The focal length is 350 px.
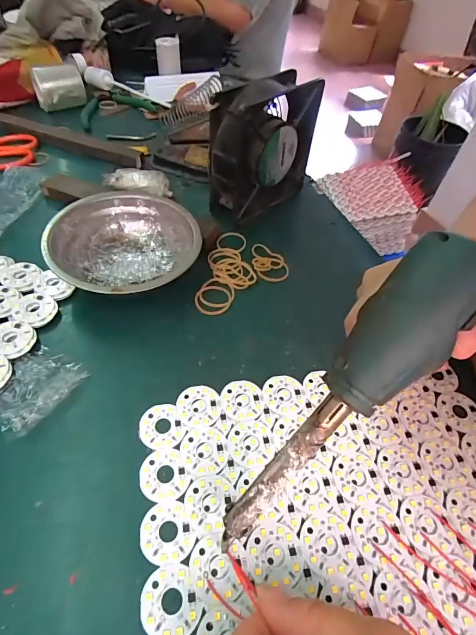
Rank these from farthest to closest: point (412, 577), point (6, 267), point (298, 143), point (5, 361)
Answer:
point (298, 143), point (6, 267), point (5, 361), point (412, 577)

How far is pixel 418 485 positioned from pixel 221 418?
0.428 ft

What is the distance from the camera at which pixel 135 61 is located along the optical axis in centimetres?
66.4

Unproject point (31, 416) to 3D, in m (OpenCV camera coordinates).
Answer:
(-0.131, 0.063, 0.218)

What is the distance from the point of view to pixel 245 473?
0.711ft

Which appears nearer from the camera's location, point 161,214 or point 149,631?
point 149,631

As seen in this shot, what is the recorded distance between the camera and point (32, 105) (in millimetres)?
542

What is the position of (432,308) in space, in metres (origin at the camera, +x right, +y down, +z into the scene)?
(0.084, -0.004, 0.152)

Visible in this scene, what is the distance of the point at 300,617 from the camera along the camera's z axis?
0.152 metres

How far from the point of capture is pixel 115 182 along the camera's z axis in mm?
385

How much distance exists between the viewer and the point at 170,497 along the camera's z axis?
0.675ft

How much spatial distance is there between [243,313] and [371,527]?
0.572ft

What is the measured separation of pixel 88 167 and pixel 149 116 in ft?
0.500

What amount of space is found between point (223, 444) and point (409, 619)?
12.9 cm

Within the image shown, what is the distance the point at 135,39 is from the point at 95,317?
685 mm

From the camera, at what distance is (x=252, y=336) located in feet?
0.947

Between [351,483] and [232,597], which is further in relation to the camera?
[351,483]

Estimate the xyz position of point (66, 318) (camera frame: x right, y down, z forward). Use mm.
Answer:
(-142, 0, 285)

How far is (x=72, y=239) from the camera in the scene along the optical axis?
1.029 ft

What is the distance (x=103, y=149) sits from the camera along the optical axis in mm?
439

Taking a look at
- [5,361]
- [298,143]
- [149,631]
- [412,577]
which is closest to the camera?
[149,631]

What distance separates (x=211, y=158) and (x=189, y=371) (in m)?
0.211

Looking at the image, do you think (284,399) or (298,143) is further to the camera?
(298,143)
